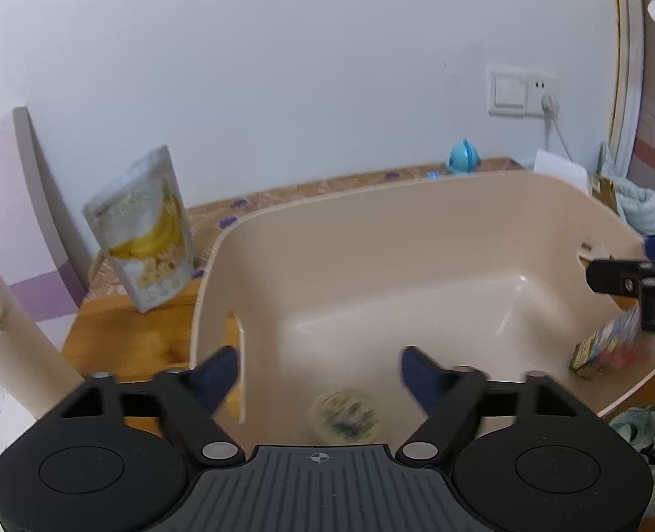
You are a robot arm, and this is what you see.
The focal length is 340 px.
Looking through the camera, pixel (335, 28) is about 40 centimetres away.
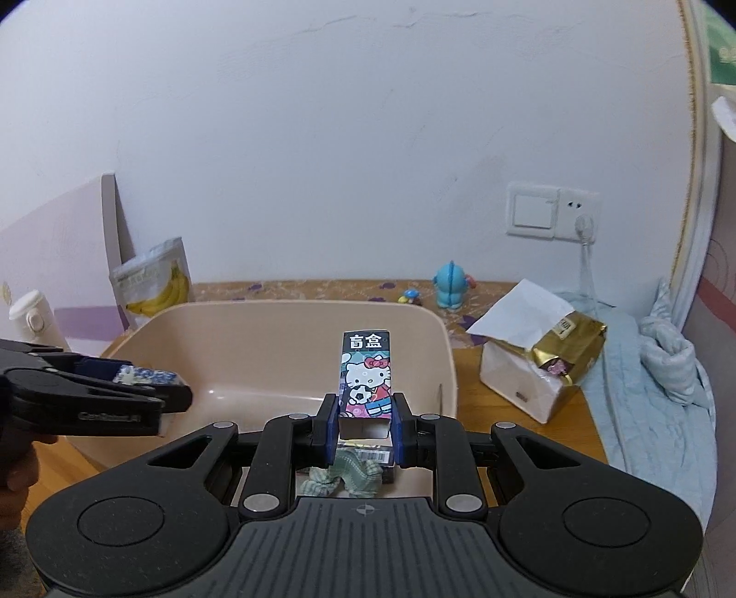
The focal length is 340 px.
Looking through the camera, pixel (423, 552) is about 4 centimetres away.
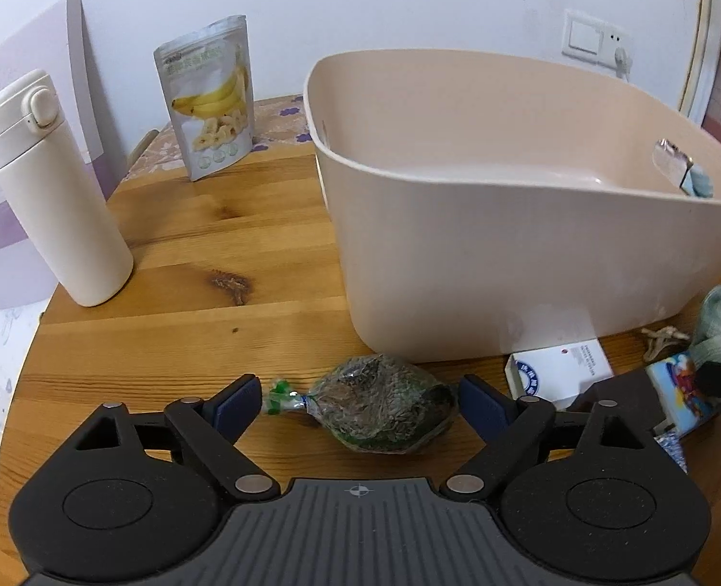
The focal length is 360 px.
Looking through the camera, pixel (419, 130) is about 27 centimetres away.
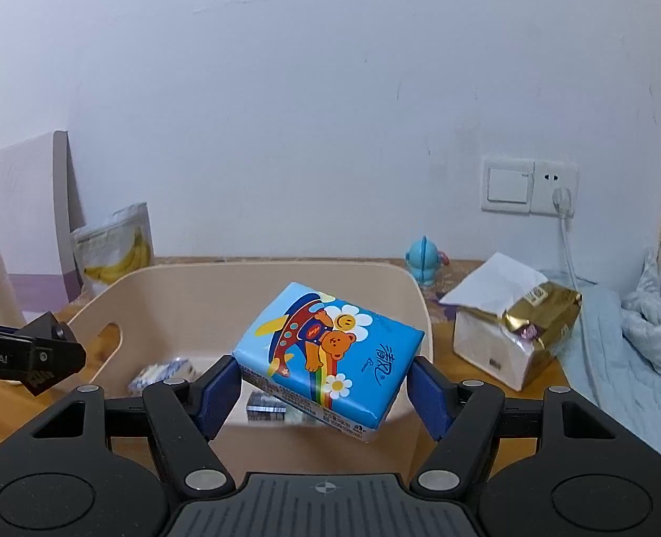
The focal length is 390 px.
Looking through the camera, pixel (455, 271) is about 60 centimetres away.
